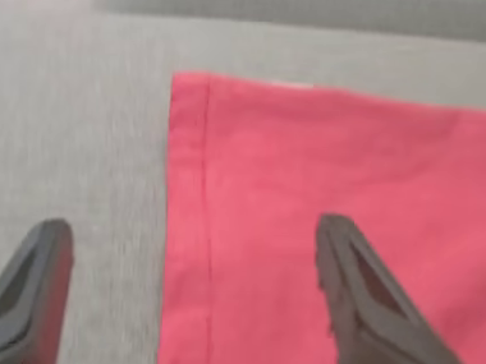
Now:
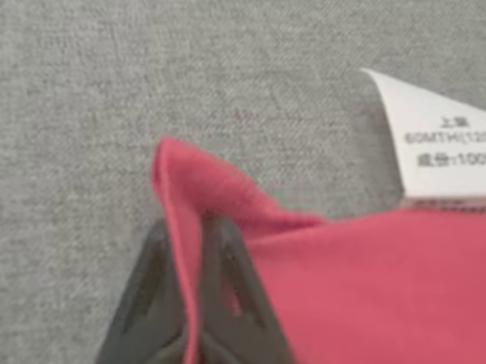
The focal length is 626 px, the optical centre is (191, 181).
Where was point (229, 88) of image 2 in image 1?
[233, 64]
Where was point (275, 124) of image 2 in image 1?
[247, 72]
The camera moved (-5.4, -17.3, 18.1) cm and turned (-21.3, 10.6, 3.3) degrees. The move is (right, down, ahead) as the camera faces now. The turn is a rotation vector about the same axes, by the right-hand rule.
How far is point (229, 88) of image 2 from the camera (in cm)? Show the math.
Match in image 1: (233, 64)
Lens distortion: small
Without the rotation = (233, 64) rotated by (21.3, -10.6, -3.3) degrees = (97, -210)
Parallax in y = -210 - 88 = -298 px
Pixels from centre = -210 - 181 = -391 px
Depth = (focal length * move down - pixels from centre * move ahead) / parallax = (626 * (-17.3) - (-391) * 18.1) / (-298) = (-10829.8 - (-7077.1)) / (-298) = -3752.7 / (-298) = 12.6 cm
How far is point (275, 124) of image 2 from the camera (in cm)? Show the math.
Match in image 1: (247, 72)
Lens distortion: small
Without the rotation = (247, 72) rotated by (21.3, -10.6, -3.3) degrees = (114, -199)
Parallax in y = -199 - 124 = -323 px
Pixels from centre = -199 - 181 = -380 px
Depth = (focal length * move down - pixels from centre * move ahead) / parallax = (626 * (-17.3) - (-380) * 18.1) / (-323) = (-10829.8 - (-6878)) / (-323) = -3951.8 / (-323) = 12.2 cm
